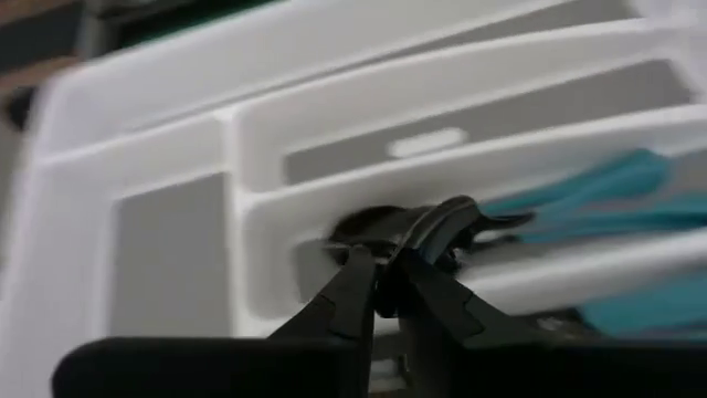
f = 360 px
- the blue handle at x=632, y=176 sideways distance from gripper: 12.5 centimeters to the right.
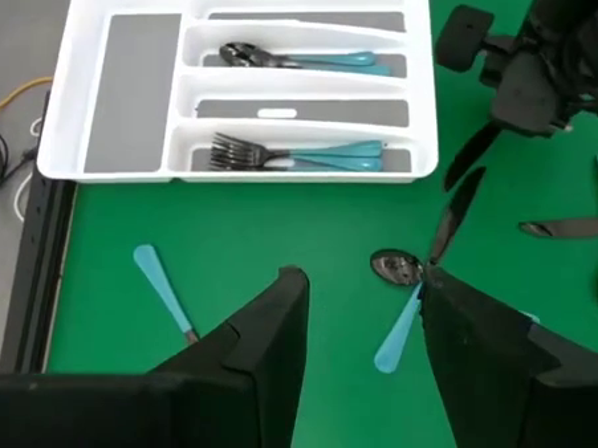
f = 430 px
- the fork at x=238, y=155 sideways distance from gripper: 10.7 centimeters to the left.
